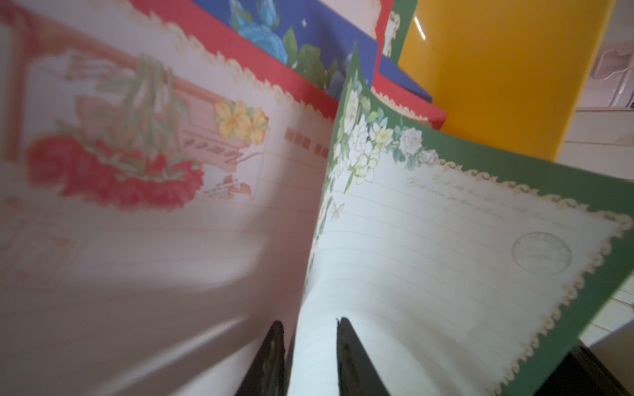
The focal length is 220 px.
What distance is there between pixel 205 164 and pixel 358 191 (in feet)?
0.242

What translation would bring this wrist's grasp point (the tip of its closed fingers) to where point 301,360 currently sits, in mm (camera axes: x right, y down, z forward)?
(-5, 24, 16)

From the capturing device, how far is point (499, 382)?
0.413 ft

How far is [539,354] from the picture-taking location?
116 mm

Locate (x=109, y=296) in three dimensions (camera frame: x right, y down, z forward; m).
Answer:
(-0.054, 0.023, 0.059)

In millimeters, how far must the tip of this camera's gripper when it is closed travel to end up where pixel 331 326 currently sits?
31

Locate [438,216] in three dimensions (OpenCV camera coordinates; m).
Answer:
(0.069, 0.007, 0.120)

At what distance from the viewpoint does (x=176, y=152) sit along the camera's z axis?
60mm

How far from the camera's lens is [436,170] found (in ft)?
0.383

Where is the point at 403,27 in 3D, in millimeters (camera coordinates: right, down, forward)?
(45, -79, 107)

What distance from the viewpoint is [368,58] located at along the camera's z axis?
3.73 inches

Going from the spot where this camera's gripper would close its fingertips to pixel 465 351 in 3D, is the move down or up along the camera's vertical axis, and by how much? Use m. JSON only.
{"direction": "down", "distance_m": 0.031}

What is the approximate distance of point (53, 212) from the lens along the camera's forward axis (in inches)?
1.90

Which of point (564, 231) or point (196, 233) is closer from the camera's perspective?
point (196, 233)

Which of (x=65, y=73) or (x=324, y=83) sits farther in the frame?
(x=324, y=83)

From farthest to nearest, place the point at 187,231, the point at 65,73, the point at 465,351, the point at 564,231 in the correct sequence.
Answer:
the point at 465,351 > the point at 564,231 > the point at 187,231 > the point at 65,73

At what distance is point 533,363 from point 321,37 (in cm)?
18.2

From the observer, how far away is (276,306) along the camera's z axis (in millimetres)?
102

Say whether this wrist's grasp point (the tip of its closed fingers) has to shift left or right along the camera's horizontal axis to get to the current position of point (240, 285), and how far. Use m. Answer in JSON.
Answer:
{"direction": "left", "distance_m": 0.027}

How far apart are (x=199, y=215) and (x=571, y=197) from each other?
150mm

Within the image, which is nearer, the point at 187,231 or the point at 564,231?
the point at 187,231

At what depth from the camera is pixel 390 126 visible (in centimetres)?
10.8

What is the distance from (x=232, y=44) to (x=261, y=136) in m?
0.025

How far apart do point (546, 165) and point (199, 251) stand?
0.147 m

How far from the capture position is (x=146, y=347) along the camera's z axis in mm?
69

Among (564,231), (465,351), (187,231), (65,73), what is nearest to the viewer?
(65,73)

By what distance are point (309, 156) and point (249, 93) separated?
0.107 feet
